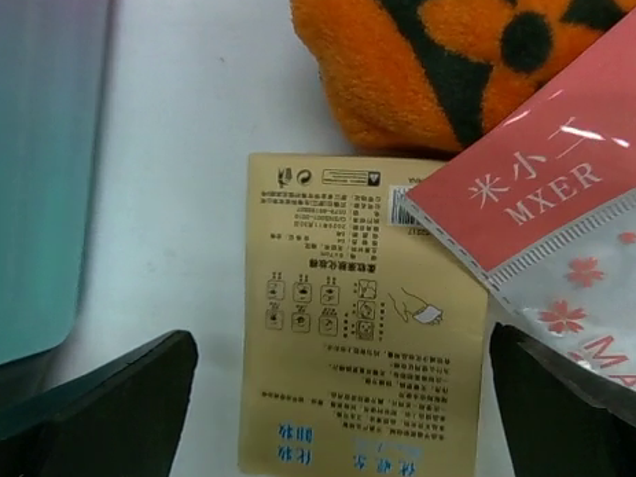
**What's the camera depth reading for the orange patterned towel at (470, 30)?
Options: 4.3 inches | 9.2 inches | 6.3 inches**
4.3 inches

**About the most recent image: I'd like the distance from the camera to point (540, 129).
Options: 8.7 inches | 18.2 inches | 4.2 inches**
4.2 inches

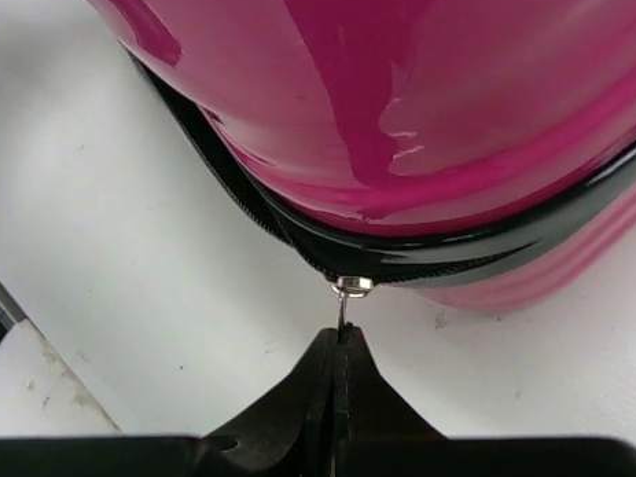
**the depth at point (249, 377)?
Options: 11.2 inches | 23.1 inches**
11.2 inches

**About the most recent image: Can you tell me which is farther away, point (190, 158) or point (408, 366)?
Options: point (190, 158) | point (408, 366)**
point (190, 158)

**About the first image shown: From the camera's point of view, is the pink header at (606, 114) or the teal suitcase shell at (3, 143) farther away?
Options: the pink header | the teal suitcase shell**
the teal suitcase shell

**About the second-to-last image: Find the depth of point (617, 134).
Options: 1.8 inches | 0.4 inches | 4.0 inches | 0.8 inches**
4.0 inches

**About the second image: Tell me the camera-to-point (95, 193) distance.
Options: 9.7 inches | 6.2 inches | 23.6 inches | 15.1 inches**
15.1 inches

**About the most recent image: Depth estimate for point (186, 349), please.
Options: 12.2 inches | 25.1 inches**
12.2 inches

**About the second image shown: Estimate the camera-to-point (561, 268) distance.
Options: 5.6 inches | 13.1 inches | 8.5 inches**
8.5 inches

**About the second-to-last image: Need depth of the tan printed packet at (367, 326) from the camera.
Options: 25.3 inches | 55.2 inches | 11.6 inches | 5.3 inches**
5.3 inches

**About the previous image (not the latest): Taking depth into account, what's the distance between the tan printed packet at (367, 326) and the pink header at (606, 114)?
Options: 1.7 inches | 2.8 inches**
2.8 inches

